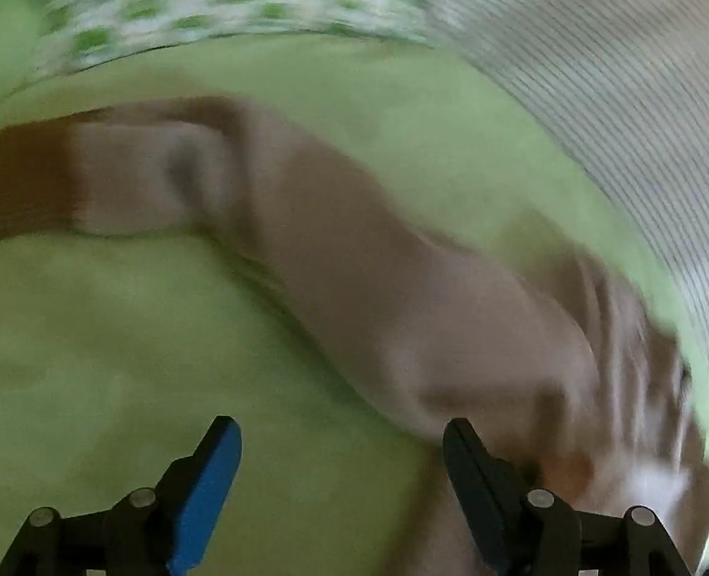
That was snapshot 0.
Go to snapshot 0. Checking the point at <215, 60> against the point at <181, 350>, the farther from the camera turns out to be the point at <215, 60>.
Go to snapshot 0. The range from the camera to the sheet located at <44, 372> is 11.8 centimetres.
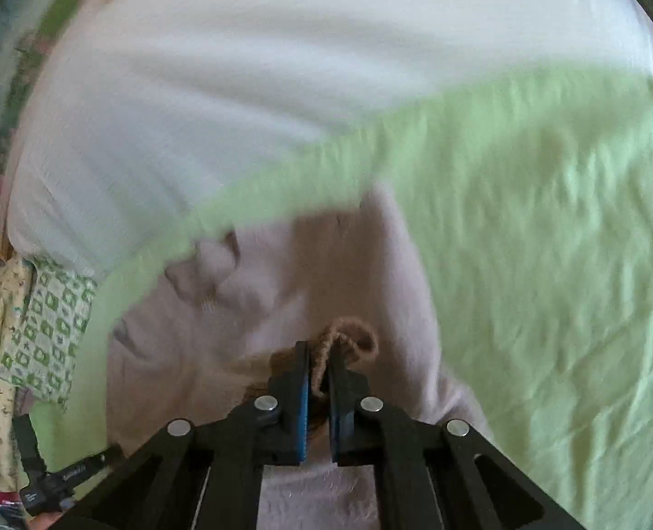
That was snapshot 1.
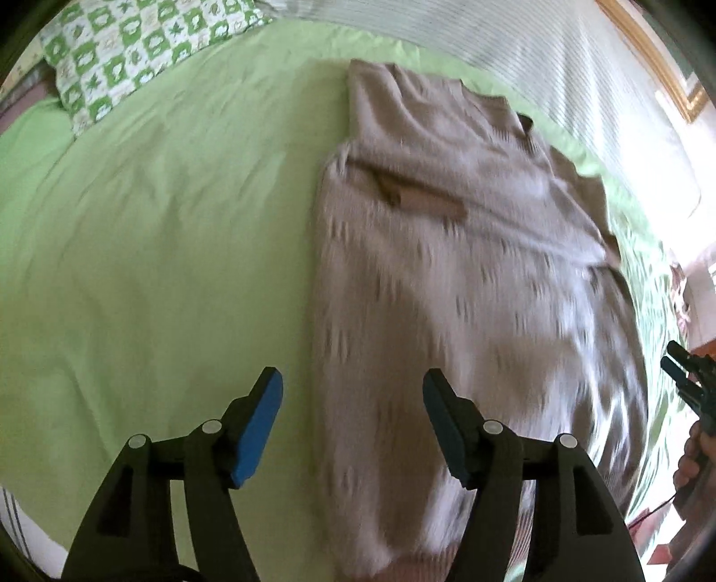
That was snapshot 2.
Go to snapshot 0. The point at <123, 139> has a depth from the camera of 14.8 centimetres.
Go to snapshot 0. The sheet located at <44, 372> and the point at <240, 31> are 30.1 centimetres apart.
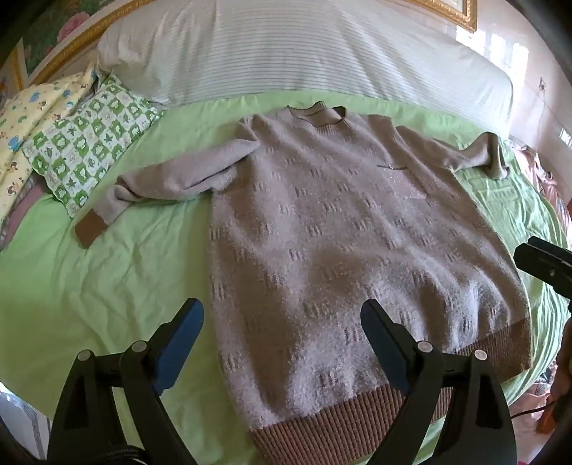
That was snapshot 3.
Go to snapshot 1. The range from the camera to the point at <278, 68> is 23.2 centimetres.
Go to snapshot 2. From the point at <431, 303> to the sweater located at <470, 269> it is 6.2 centimetres.
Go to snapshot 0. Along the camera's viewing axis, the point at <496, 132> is 30.9 centimetres out.
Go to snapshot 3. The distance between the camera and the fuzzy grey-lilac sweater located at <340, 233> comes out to 28.9 centimetres.
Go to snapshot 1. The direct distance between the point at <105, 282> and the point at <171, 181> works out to 30.4 centimetres.
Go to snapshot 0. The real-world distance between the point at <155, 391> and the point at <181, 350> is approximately 2.2 centimetres.
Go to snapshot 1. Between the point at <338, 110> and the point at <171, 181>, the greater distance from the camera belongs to the point at <171, 181>.
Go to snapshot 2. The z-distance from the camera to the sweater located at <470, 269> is 22.4 centimetres.
